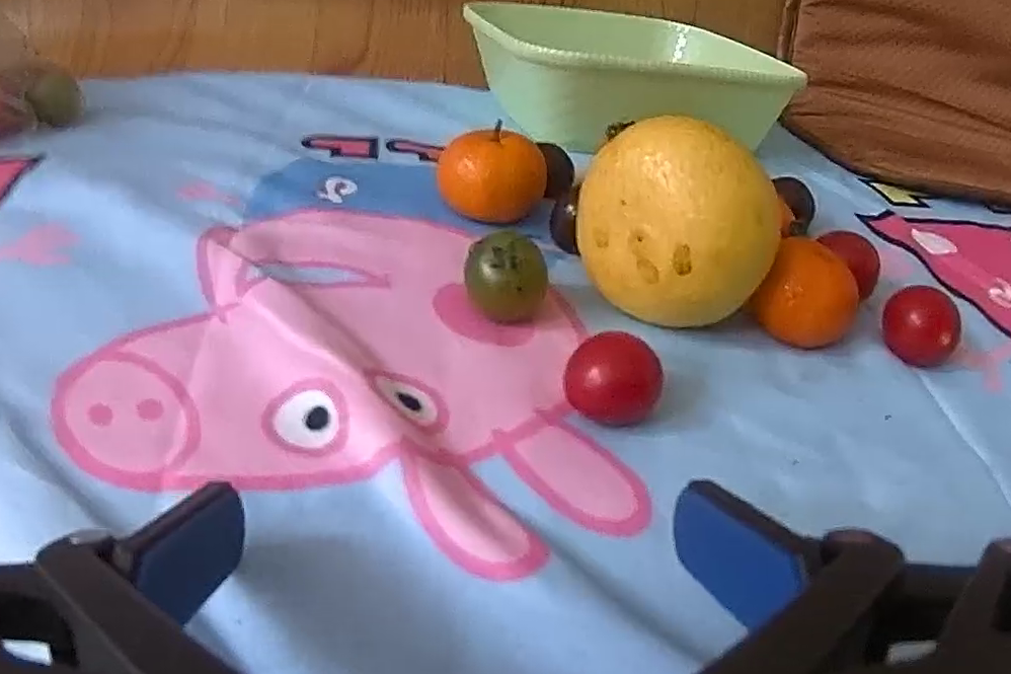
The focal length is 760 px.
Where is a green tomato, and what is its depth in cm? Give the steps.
Pixel: (506, 277)
Edges: (506, 231), (506, 324)
Size in the image = 324 - 231 = 93 px
True size: about 2.8 cm
Depth = focal length * true size / size in the image = 760 * 2.8 / 93 = 22.9 cm
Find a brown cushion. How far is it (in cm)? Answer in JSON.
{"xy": [957, 47], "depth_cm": 47.9}
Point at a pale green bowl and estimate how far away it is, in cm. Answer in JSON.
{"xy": [628, 87], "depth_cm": 34.2}
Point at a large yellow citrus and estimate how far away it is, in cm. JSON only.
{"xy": [675, 219], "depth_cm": 21.0}
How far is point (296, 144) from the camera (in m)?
0.348
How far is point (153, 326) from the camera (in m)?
0.215
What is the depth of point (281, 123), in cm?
37.1
